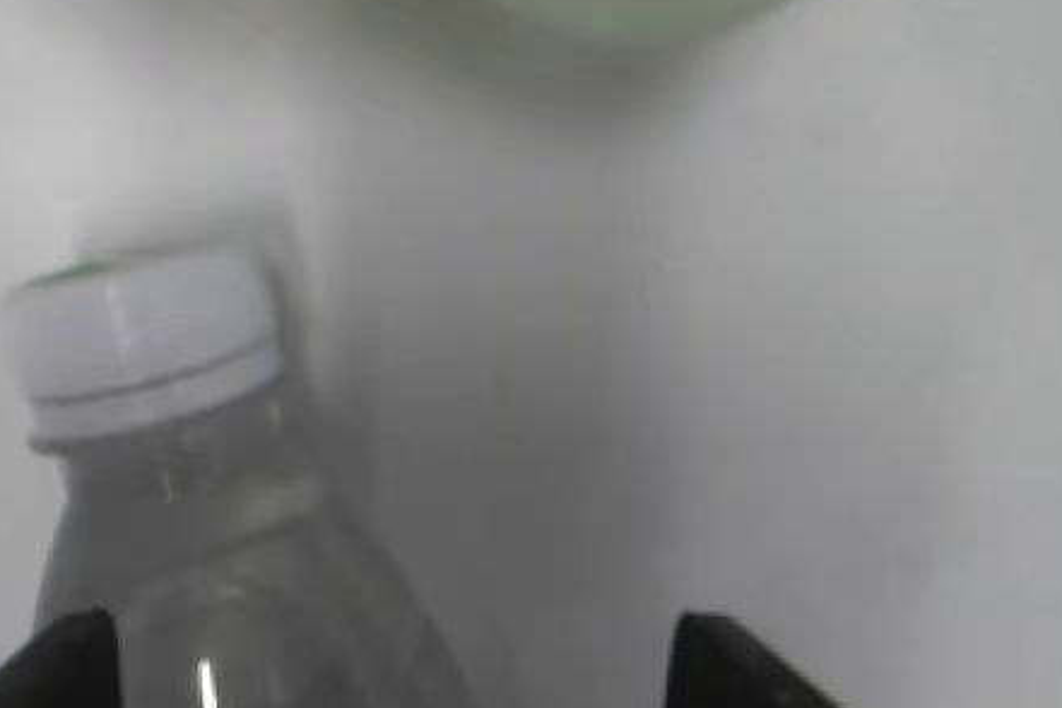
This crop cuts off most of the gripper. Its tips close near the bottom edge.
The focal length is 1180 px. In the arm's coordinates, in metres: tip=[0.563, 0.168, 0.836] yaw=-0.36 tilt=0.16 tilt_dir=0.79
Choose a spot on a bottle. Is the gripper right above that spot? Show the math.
Bottle: pixel (321, 653)
Where the gripper would land: (354, 518)
Offset right in the image ~ -0.005 m
Offset up in the image ~ -0.015 m
Image right, in the arm's axes = (cos(yaw), sin(yaw)) = (cos(-0.36), sin(-0.36)) = (0.936, -0.352)
Image up, in the arm's axes = (-sin(yaw), cos(yaw)) = (0.352, 0.936)
Move = offset right * image right + offset up * image up = -0.005 * (0.936, -0.352) + (-0.015) * (0.352, 0.936) = (-0.010, -0.012) m
Target = tip + move = (0.563, 0.168) + (-0.010, -0.012) = (0.553, 0.156) m
Length of the move = sqrt((-0.010)**2 + (-0.012)**2) = 0.016 m
Lined up (within 0.02 m)? 0.016 < 0.02, so yes
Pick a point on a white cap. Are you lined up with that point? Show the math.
White cap: pixel (138, 340)
Where the gripper would land: (354, 518)
Offset right in the image ~ -0.029 m
Offset up in the image ~ 0.029 m
Image right, in the arm's axes = (cos(yaw), sin(yaw)) = (cos(-0.36), sin(-0.36)) = (0.936, -0.352)
Image up, in the arm's axes = (-sin(yaw), cos(yaw)) = (0.352, 0.936)
Move = offset right * image right + offset up * image up = -0.029 * (0.936, -0.352) + 0.029 * (0.352, 0.936) = (-0.017, 0.037) m
Target = tip + move = (0.563, 0.168) + (-0.017, 0.037) = (0.546, 0.205) m
Length of the move = sqrt((-0.017)**2 + 0.037**2) = 0.041 m
Lined up (within 0.02 m)? 0.041 >= 0.02, so no
